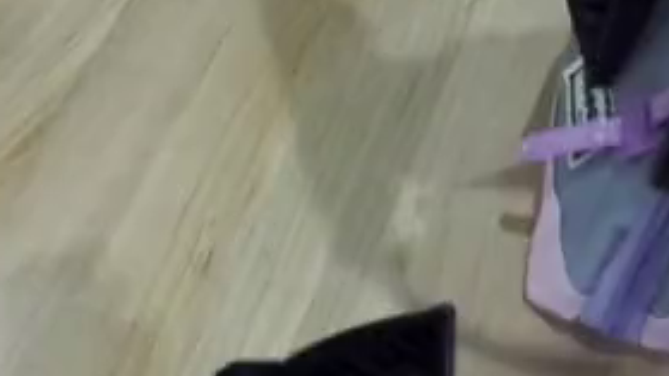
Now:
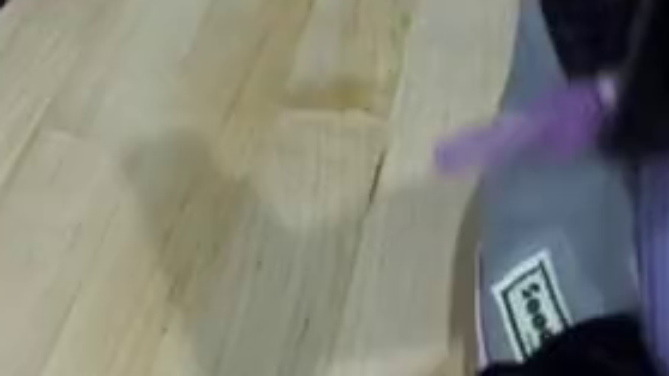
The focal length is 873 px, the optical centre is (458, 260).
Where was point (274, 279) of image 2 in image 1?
[392, 43]
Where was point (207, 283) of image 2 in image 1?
[335, 39]
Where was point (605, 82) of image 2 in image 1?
moved
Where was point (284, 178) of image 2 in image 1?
out of view
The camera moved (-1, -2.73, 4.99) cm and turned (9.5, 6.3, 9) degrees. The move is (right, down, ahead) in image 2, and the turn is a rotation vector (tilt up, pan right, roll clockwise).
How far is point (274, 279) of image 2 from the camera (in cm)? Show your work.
Same point in image 1: (392, 43)
Lens distortion: small
Corrected for the turn = (392, 43) rotated by (-9.5, -6.3, -9) degrees = (276, 209)
Shift in y = 209 − 279 = -70 px
Pixels from centre = 209 − 260 = -51 px
Depth = (focal length × move down − pixels from centre × move ahead) / shift = (873 × (-2.73) − (-51) × 4.99) / (-70) = (-2383.29 − (-254.49)) / (-70) = -2128.8 / (-70) = 30.4 cm
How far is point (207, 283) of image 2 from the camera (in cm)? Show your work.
Same point in image 1: (335, 39)
Lens distortion: small
Corrected for the turn = (335, 39) rotated by (-9.5, -6.3, -9) degrees = (218, 214)
Shift in y = 214 − 283 = -69 px
Pixels from centre = 214 − 260 = -46 px
Depth = (focal length × move down − pixels from centre × move ahead) / shift = (873 × (-2.73) − (-46) × 4.99) / (-69) = (-2383.29 − (-229.54)) / (-69) = -2153.75 / (-69) = 31.2 cm
